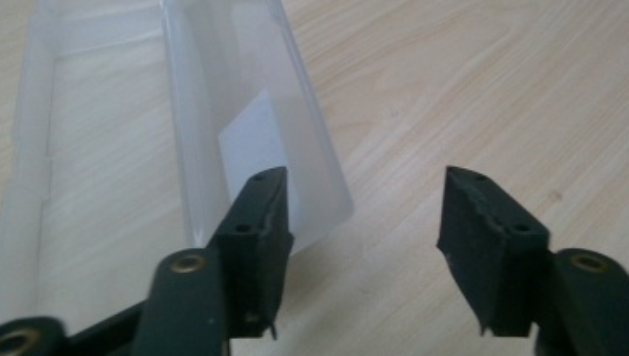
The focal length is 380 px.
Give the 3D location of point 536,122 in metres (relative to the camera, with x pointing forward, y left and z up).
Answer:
(0.190, -0.115, 0.029)

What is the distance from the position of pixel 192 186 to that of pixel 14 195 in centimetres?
8.2

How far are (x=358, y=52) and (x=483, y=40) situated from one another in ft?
0.249

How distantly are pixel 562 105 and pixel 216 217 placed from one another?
0.187 m

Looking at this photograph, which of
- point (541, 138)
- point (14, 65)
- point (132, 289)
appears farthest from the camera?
point (14, 65)

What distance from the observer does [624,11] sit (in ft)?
0.750

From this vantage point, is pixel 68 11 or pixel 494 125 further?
pixel 68 11

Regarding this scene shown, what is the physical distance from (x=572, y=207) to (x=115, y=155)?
0.718ft

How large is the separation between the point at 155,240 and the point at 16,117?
0.111 m

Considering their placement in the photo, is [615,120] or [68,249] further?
[615,120]

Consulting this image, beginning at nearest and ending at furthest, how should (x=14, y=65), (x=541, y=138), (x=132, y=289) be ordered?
(x=132, y=289), (x=541, y=138), (x=14, y=65)

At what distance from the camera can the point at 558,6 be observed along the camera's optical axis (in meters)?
0.233

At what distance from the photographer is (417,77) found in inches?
8.13

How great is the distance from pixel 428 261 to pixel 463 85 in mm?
102

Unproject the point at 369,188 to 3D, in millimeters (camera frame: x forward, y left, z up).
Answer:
(176, -26, -5)

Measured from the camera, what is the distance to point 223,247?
7.5 cm

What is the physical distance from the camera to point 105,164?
18.7 cm

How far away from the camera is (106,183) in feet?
0.598

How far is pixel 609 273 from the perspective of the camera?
0.062 meters

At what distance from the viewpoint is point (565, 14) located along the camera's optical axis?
0.228 meters

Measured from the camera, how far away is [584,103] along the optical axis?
0.639ft

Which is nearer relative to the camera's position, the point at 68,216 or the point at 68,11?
the point at 68,216

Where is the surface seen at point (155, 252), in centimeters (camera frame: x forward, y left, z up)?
(16.5, 6.8, -3.2)
